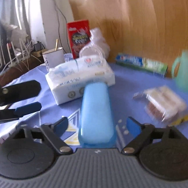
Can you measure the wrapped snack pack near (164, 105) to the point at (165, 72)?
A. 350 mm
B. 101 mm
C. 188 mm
C
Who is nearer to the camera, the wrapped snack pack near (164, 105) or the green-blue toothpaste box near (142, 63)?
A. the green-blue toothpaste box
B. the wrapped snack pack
B
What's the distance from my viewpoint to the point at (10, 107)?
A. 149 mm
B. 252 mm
B
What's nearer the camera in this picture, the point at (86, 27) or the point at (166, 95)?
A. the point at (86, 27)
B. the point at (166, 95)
B
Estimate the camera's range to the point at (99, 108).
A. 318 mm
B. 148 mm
B
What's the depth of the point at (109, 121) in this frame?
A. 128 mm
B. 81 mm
A
